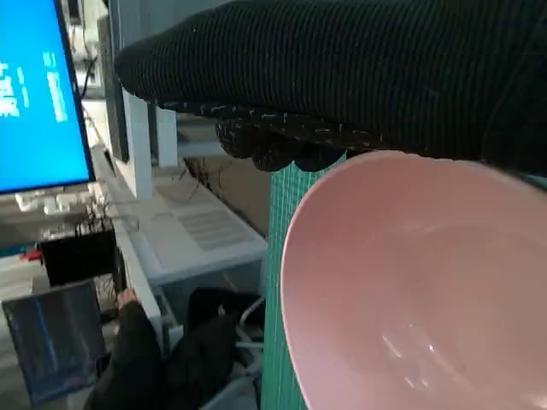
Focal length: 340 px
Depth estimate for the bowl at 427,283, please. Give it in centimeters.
14.9 centimeters from the camera.
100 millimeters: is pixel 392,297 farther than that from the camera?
yes
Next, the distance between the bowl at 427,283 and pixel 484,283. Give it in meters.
Just about 0.024 meters.
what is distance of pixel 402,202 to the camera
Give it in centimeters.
Looks like 13.6 centimeters.
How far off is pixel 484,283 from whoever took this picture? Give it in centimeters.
12.9 centimeters, roughly.
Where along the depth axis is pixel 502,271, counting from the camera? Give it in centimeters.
Around 12.1 centimeters.
